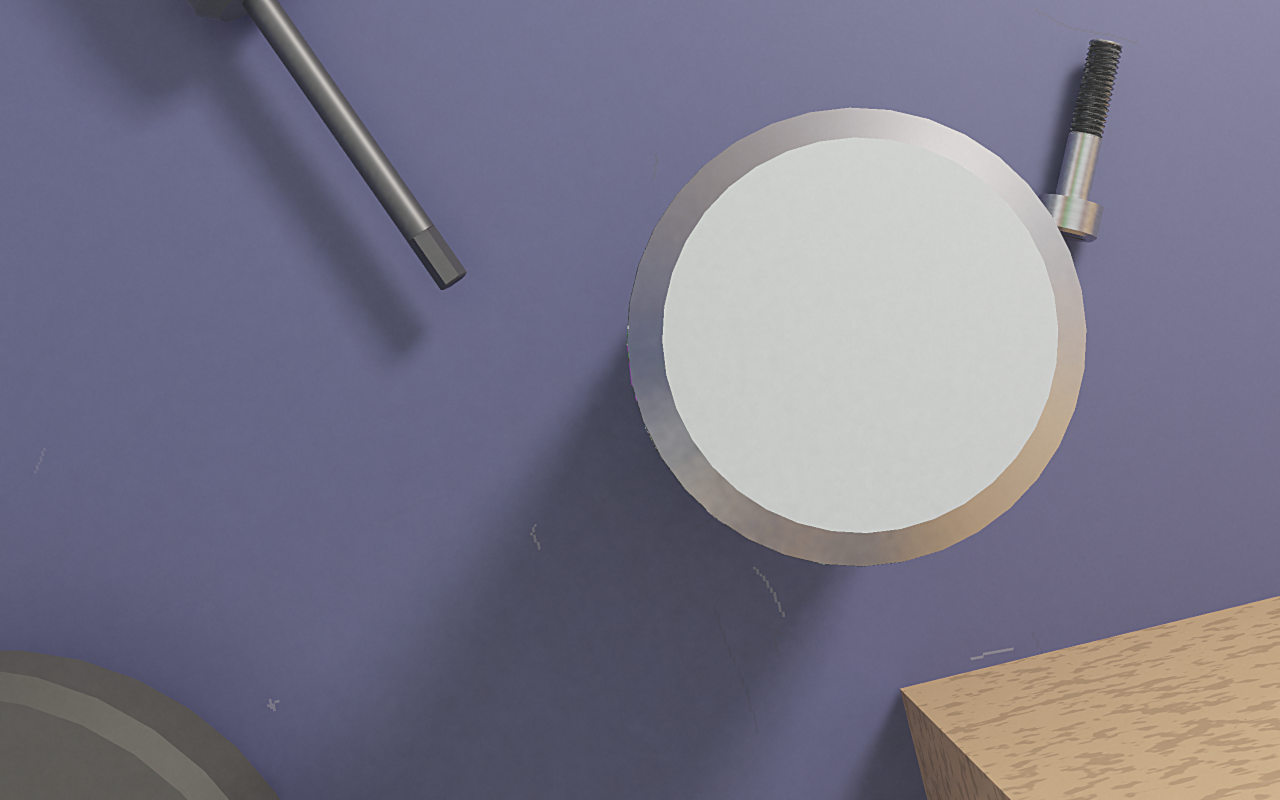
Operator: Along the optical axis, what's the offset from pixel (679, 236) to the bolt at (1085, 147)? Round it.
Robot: 12cm
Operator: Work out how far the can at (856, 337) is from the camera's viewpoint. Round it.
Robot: 24cm
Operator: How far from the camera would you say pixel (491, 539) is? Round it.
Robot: 38cm
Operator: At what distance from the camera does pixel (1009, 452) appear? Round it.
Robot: 24cm
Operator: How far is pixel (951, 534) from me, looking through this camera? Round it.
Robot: 25cm
